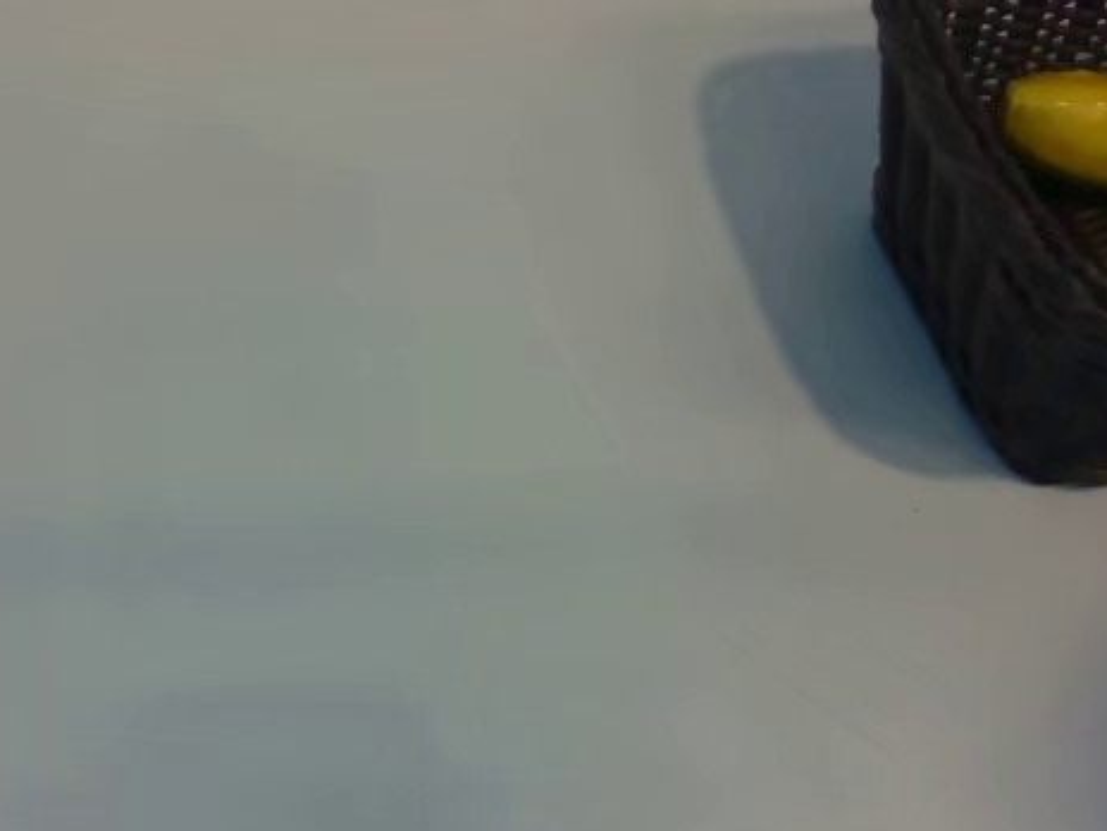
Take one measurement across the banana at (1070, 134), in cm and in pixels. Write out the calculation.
True size ~ 3.3 cm
Edges: (1070, 70), (1070, 177)
Apparent size = 177 - 70 = 107 px
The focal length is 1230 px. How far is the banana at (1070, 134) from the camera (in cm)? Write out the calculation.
Depth = focal length * true size / apparent size = 1230 * 3.3 / 107 = 37.9 cm
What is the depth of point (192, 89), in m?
0.42
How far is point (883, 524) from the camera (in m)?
0.35
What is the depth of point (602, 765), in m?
0.30
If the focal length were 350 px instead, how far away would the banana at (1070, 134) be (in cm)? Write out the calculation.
Depth = focal length * true size / apparent size = 350 * 3.3 / 107 = 10.8 cm
